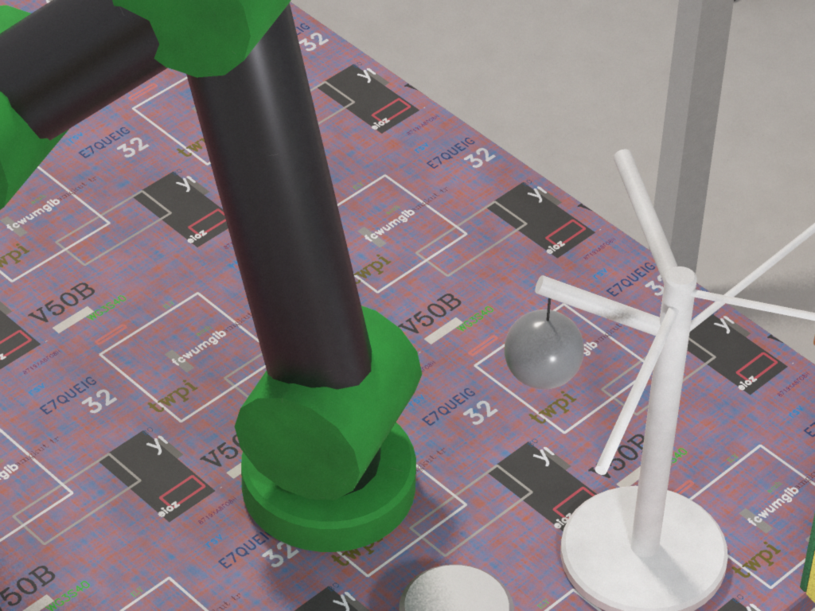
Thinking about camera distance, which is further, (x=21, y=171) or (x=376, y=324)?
(x=376, y=324)

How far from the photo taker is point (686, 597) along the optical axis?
2.048m

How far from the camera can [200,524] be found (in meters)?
2.105

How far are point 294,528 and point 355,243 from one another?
34.4cm

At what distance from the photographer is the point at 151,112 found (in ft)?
8.016

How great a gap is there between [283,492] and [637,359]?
339mm

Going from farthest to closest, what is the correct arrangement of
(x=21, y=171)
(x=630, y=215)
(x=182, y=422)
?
(x=630, y=215) > (x=182, y=422) > (x=21, y=171)

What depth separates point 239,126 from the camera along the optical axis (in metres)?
1.851

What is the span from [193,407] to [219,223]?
0.215 m

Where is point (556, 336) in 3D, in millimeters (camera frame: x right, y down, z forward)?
(104, 22, 1909)

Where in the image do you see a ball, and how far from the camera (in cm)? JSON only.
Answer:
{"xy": [543, 349], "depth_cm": 190.7}

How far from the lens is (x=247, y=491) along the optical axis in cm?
209.2

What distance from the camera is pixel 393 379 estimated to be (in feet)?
6.706

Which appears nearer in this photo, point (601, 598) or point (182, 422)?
point (601, 598)

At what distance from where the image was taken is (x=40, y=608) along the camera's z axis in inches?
80.43

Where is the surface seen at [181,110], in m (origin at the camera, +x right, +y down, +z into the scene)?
(-0.203, -0.175, 2.447)

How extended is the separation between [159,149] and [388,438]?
425mm

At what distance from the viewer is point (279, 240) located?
1.913 m
